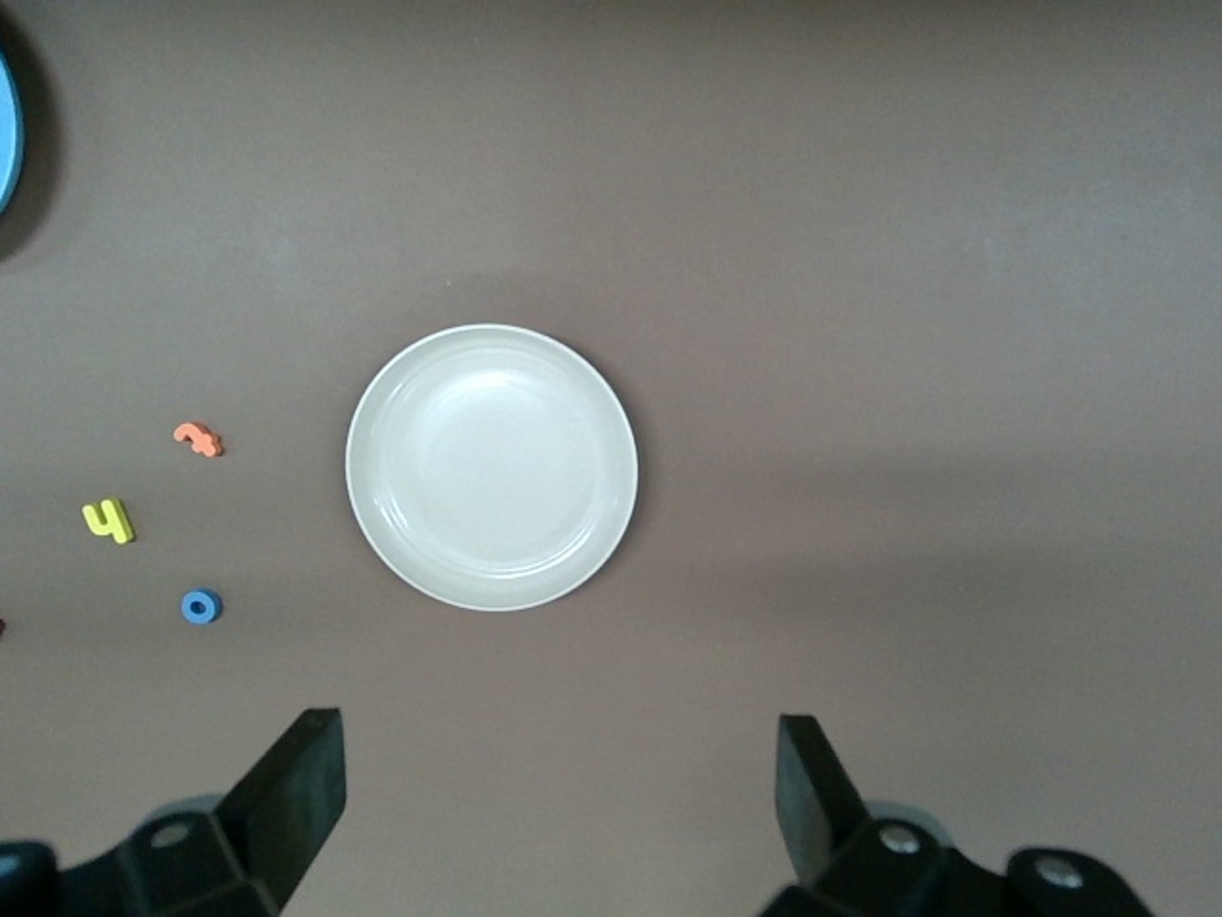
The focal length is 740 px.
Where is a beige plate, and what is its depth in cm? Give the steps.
Location: (491, 469)
Opposite edges: (344, 468), (638, 468)
Span in pixels = 638 - 344 = 294 px
Real span ≈ 20.0 cm
Depth = focal length * real span / span in pixels = 740 * 20.0 / 294 = 50.3 cm
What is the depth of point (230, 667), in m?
0.557
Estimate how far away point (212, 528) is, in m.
0.538
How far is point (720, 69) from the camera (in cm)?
48.1
